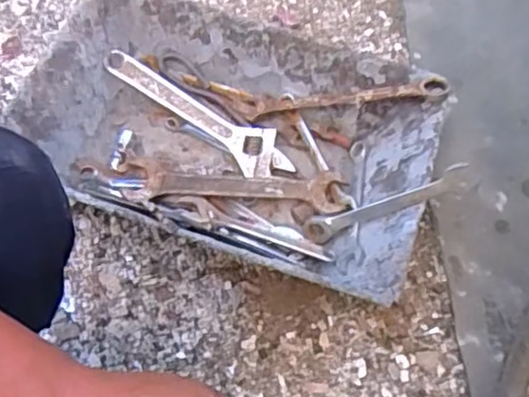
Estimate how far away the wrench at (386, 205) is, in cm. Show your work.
Edge pixels: (307, 233), (468, 167)
True size parallel to the image plane ≈ 19.8 cm
Size in pixels = √((468 − 307)² + (233 − 167)²) = 174 px
Focal length ≈ 630 px
Depth = focal length × true size ÷ size in pixels = 630 × 19.8 ÷ 174 = 71.7 cm
